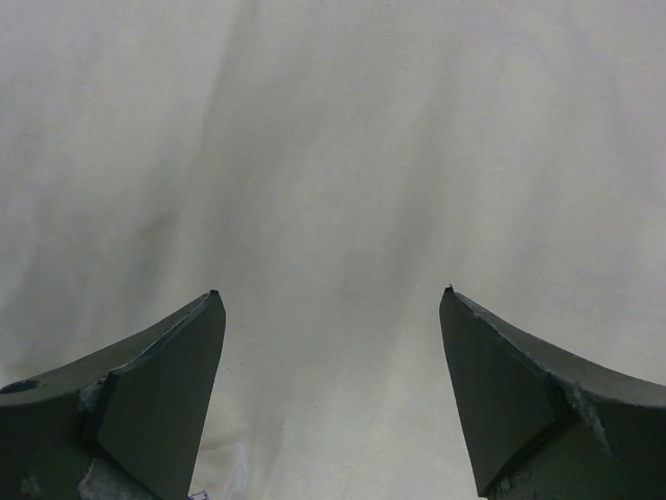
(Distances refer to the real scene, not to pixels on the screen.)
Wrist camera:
Query: Let me check the distance from the spot at pixel (478, 240) to the spot at pixel (142, 431). Reply in plain English.
Result: About 213 mm.
Query: Note to self: check how much farther the spot at pixel (141, 100) is from the camera than the spot at pixel (106, 363). Reply in plain English.
Result: My estimate is 162 mm.
Query: Is the spot at pixel (337, 343) nearer to the point the photo was taken from than the spot at pixel (142, 431)?
Result: Nope.
Query: Find the distance between the spot at pixel (552, 49) and the spot at pixel (141, 100). Reply in plain English.
Result: I get 237 mm.
Query: If I'm looking through this camera, how far away is the spot at pixel (287, 124)? Reply in plain English.
Result: Looks like 253 mm.
Query: Give me the depth of the spot at pixel (478, 240). Reply in plain English.
Result: 258 mm, roughly.
